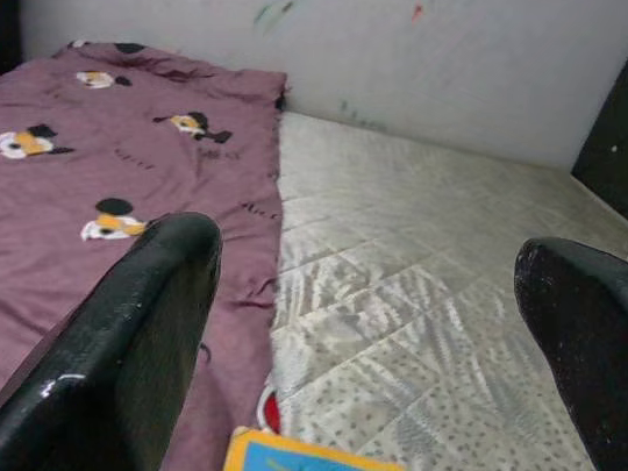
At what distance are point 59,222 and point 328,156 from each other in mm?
705

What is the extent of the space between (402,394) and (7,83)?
1.113 meters

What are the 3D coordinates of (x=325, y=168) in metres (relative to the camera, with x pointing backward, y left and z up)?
(-1.173, -0.029, 0.169)

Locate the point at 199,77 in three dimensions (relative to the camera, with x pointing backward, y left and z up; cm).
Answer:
(-139.6, 33.9, 47.1)

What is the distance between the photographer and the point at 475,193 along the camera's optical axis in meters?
1.270

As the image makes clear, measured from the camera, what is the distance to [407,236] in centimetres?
96.1

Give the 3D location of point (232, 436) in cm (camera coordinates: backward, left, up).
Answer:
(-47.7, 8.1, -20.1)

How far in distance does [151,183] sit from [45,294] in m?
0.344

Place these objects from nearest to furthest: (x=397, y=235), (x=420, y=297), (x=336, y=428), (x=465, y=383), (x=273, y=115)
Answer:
(x=336, y=428), (x=465, y=383), (x=420, y=297), (x=397, y=235), (x=273, y=115)

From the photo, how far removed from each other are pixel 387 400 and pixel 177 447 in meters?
0.264

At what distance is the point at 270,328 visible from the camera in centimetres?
65.0

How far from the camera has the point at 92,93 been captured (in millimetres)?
1174

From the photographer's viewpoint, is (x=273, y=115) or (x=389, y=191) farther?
(x=273, y=115)

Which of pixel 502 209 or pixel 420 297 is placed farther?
pixel 502 209

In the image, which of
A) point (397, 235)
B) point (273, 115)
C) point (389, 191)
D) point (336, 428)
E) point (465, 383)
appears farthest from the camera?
point (273, 115)

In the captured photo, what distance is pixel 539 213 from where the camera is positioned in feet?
4.103

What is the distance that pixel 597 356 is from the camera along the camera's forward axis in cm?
7.1

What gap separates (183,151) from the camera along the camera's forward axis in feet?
3.311

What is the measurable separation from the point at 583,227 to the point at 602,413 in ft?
4.473

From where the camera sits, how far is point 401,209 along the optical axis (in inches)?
42.06

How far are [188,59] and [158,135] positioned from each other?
481mm

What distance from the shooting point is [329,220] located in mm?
943

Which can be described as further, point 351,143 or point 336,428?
point 351,143
